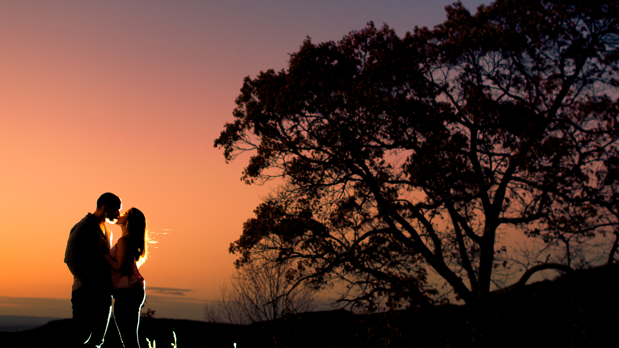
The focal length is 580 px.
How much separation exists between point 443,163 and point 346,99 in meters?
2.32

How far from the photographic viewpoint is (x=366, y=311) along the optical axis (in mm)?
11634

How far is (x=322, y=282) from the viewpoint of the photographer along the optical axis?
12.3m

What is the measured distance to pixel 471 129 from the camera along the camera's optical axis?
11900 millimetres

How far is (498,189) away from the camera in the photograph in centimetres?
1207

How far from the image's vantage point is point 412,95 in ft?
38.9

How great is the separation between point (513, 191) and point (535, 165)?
0.93 metres

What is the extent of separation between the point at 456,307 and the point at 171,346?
888 centimetres

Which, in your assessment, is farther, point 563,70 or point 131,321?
point 563,70

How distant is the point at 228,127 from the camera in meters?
12.7

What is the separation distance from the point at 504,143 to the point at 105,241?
30.4ft

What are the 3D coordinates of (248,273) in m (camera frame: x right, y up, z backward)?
(-1.48, -2.41, -14.07)

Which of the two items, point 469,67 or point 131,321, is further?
point 469,67

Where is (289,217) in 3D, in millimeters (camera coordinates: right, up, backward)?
(-418, -896, -12083)

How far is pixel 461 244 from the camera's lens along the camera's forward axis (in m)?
12.4

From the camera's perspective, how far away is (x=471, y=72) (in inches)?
481

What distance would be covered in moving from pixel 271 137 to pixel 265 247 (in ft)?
7.63

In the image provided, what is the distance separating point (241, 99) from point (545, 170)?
6.50 meters

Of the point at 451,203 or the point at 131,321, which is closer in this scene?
the point at 131,321

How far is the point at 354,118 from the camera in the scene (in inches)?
468

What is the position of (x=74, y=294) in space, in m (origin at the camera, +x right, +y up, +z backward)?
(-1.68, -0.86, -4.14)
